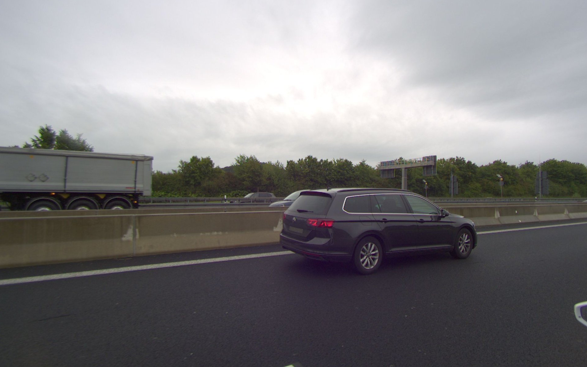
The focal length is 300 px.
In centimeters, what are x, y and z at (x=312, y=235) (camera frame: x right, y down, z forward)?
(28, 76, 459)

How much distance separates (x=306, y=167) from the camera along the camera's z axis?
3089 inches

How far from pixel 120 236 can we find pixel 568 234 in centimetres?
1329

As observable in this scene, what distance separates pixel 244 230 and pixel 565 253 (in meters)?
7.58

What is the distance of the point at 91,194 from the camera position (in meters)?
13.7

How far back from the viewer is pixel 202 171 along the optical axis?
76457 millimetres

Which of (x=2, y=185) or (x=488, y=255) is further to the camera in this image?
(x=2, y=185)

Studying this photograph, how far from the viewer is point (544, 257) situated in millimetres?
6550

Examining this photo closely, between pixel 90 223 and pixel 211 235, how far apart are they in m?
2.40

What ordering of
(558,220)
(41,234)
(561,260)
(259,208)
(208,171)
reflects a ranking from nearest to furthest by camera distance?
(41,234), (561,260), (558,220), (259,208), (208,171)

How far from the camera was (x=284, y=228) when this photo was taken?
4.56m

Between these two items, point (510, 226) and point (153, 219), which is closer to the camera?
point (153, 219)

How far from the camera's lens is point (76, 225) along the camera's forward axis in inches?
230

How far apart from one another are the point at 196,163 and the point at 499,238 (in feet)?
238

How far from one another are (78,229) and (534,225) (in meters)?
15.9

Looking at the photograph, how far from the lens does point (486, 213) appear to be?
42.5 feet

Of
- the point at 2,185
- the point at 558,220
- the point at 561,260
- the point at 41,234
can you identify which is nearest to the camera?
the point at 41,234

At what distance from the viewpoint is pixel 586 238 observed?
937cm

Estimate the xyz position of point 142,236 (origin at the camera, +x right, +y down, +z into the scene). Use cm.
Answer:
(-318, 107, 641)

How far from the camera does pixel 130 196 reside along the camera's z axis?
47.3 ft

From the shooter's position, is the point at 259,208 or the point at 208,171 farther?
the point at 208,171

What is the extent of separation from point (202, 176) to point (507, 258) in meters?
74.7

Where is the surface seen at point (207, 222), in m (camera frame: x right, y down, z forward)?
(-2.00, 0.86, 7.07)
